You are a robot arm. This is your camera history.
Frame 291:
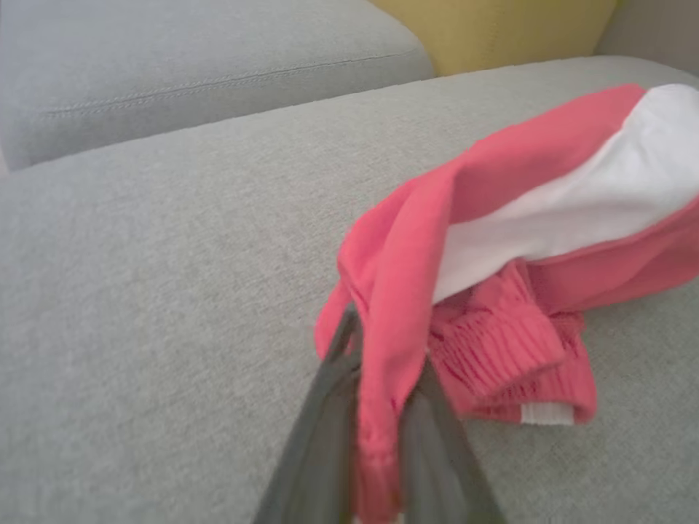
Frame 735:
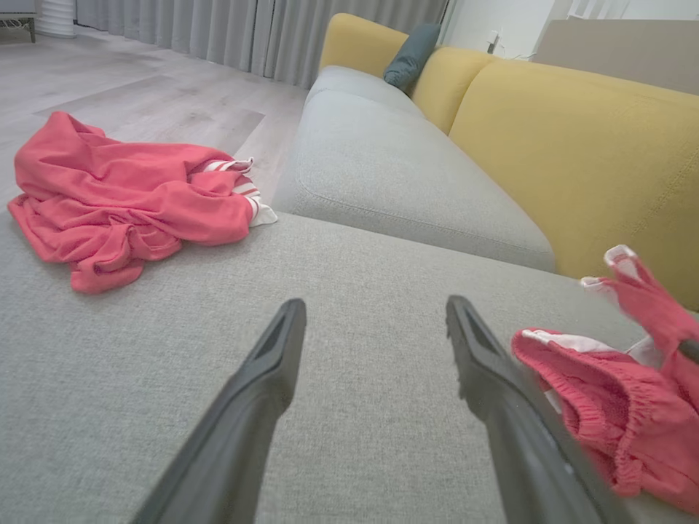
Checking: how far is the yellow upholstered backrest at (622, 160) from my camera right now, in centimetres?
64.3 cm

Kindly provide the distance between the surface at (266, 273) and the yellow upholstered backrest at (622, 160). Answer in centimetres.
71.0 cm

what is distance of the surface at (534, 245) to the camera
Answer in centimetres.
68.3 cm

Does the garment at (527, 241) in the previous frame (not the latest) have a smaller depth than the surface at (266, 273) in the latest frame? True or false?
true

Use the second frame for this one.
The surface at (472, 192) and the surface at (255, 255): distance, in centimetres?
57.0 cm

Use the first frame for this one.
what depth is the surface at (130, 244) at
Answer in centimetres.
18.4 cm

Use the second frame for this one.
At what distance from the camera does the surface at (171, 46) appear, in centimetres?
329.6 cm

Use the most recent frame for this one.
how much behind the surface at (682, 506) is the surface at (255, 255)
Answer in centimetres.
13.1 cm

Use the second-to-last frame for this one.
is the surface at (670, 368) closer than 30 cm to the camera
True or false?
true

